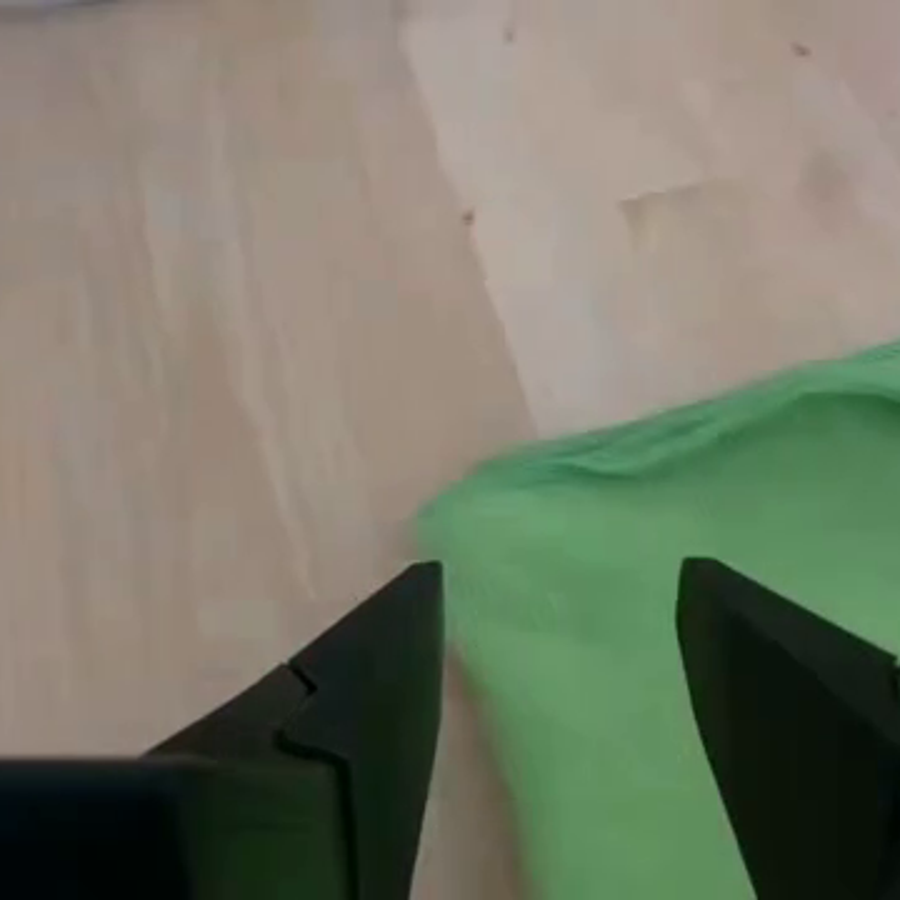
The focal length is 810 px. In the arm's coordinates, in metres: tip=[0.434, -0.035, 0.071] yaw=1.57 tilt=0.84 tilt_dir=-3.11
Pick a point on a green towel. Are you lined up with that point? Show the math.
Green towel: at (858, 478)
Where the gripper would land if lowered straight down: (540, 707)
Offset right in the image: about 0.083 m
Offset up in the image: about 0.056 m
Image right, in the arm's axes = (cos(yaw), sin(yaw)) = (cos(1.57), sin(1.57)) = (0.001, 1.000)
Image up, in the arm's axes = (-sin(yaw), cos(yaw)) = (-1.000, 0.001)
Move = offset right * image right + offset up * image up = 0.083 * (0.001, 1.000) + 0.056 * (-1.000, 0.001) = (-0.056, 0.083) m
Target = tip + move = (0.434, -0.035) + (-0.056, 0.083) = (0.378, 0.048) m
Distance to move = sqrt((-0.056)^2 + 0.083^2) = 0.100 m
Lined up (within 0.02 m)? 0.100 >= 0.02, so no
